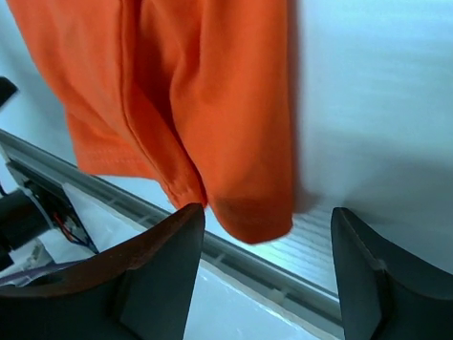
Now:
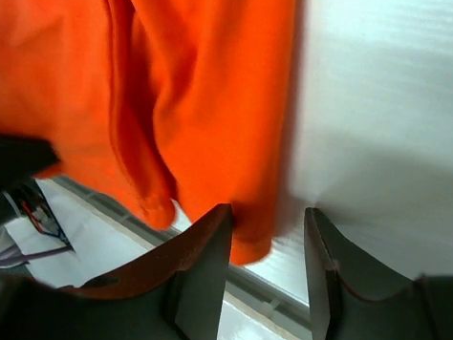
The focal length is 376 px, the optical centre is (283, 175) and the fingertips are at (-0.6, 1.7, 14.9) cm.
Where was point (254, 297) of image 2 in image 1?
[263, 285]
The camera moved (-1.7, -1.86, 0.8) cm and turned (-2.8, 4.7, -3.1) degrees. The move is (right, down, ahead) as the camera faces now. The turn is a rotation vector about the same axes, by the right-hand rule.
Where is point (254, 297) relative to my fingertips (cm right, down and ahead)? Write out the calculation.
Same point in image 1: (263, 285)
Lens distortion: small
Without the rotation = (263, 285) rotated by (2.8, -4.7, 3.1) degrees = (227, 264)
Shift in y = 264 - 297 = -33 px
Pixels from centre = 264 - 175 = 89 px
Depth = (focal length * move down - pixels from centre * move ahead) / shift = (376 * (-1.86) - 89 * 0.8) / (-33) = (-699.36 - 71.2) / (-33) = -770.56 / (-33) = 23.4 cm
Right of the camera = (x - centre x) * depth / focal length = (254 - 283) * 23.4 / 376 = -1.8 cm
Down from the camera = (y - centre y) * depth / focal length = (297 - 175) * 23.4 / 376 = 7.6 cm
From the fingertips = (right, down, depth) - fingertips = (-1.8, 7.6, 23.4) - (-0.6, 1.7, 14.9) = (-1.2, 5.9, 8.5) cm
Would the fingertips close on that exact spot? no
